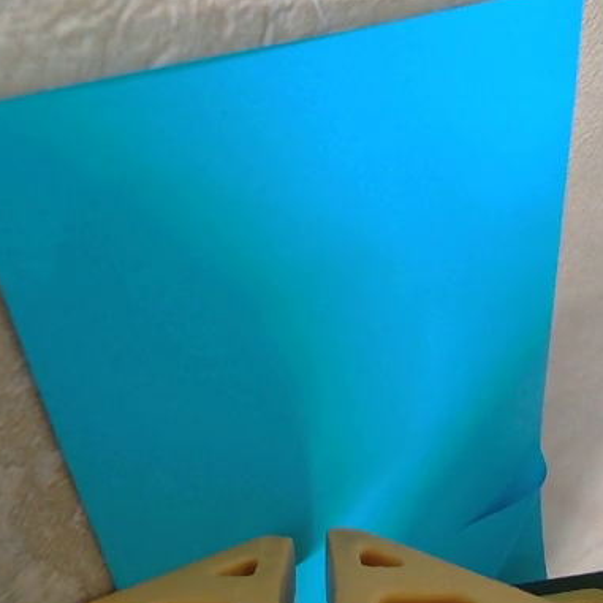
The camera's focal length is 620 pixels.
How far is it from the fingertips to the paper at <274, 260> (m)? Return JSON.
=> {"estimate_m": 0.047}
